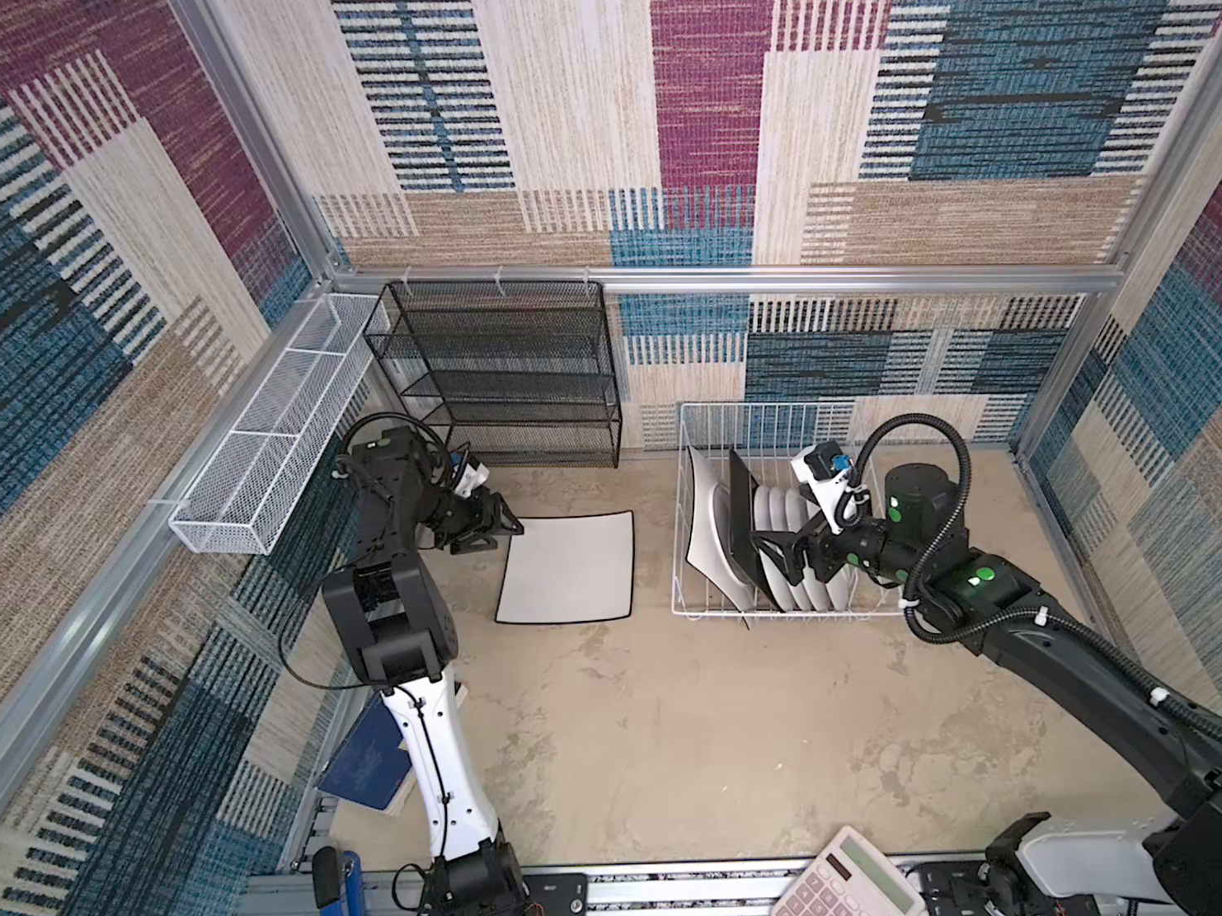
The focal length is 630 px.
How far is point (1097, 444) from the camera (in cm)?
104.5
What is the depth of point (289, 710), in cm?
85.4
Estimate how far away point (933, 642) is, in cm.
55.5
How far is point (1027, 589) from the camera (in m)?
0.547
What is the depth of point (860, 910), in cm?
72.6
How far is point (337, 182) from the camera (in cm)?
85.3
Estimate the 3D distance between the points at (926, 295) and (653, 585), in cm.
65.6
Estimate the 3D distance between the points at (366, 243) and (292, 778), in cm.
76.8
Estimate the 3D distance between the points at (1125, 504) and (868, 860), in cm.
67.4
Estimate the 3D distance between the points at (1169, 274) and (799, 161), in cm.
54.2
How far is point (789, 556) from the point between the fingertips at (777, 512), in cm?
10.4
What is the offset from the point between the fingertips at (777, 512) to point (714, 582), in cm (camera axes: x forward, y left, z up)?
9.6, 7.4, -9.5
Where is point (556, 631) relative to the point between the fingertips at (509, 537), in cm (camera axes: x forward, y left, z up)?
0.3, -7.3, -15.0
